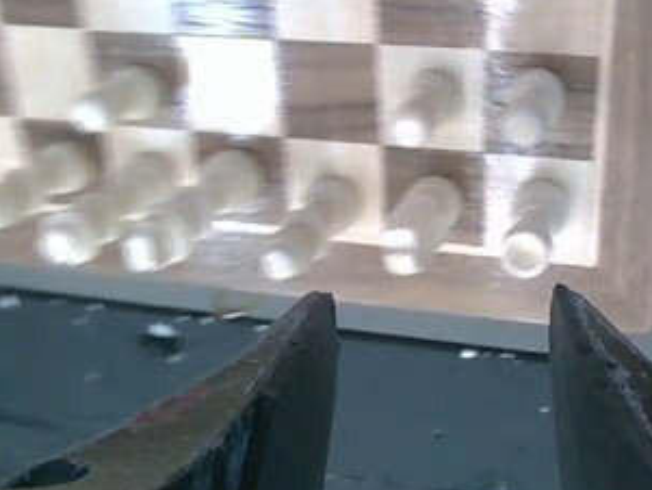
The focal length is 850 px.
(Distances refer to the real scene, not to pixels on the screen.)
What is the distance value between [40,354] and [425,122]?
0.718ft

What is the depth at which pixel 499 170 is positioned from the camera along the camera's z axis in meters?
0.24

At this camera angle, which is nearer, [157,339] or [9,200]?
[9,200]

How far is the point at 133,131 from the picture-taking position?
0.28 metres

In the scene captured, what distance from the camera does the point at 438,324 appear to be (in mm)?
297

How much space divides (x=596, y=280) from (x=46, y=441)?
0.819 feet

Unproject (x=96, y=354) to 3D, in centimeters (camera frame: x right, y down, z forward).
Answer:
(-8.9, 4.2, 35.6)

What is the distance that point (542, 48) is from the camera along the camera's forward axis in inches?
8.58

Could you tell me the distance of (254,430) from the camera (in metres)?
0.09

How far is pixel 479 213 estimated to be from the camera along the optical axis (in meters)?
0.25

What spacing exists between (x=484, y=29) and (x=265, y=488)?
0.16m

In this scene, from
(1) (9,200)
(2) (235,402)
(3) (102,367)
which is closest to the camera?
(2) (235,402)

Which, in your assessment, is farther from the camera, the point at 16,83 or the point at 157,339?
the point at 157,339

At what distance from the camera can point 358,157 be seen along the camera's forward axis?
25.2 centimetres

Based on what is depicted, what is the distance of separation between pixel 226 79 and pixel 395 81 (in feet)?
0.17

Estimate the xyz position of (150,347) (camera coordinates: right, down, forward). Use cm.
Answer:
(-6.6, 3.9, 34.5)

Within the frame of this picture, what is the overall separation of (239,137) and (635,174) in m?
0.12

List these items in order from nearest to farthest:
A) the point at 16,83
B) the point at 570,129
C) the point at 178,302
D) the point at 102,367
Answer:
the point at 570,129, the point at 16,83, the point at 178,302, the point at 102,367

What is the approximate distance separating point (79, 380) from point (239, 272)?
0.11m

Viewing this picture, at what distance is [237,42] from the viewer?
24.9 cm

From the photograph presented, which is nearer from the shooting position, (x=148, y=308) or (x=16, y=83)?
(x=16, y=83)

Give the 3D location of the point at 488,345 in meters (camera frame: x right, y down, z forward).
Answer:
(0.057, 0.035, 0.294)

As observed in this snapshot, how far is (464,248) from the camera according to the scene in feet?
0.83
